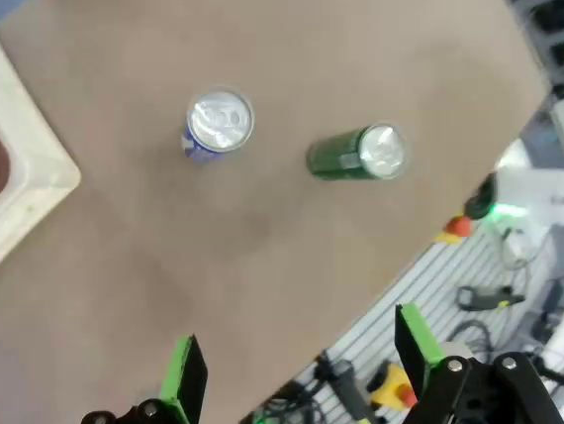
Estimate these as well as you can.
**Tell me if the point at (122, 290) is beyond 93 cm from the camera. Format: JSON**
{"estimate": false}

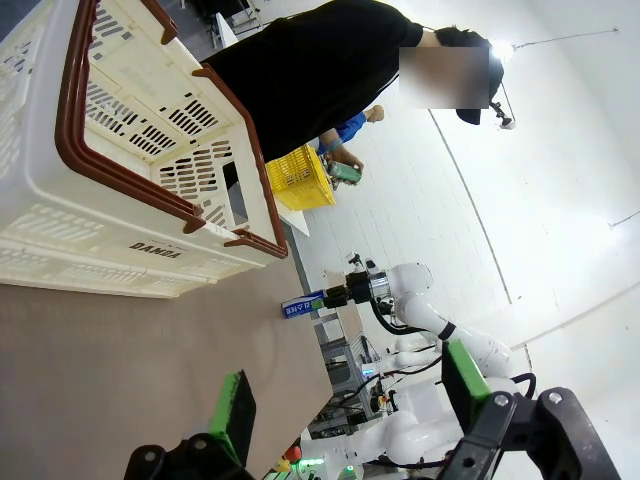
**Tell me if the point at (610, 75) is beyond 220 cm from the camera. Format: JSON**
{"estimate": true}

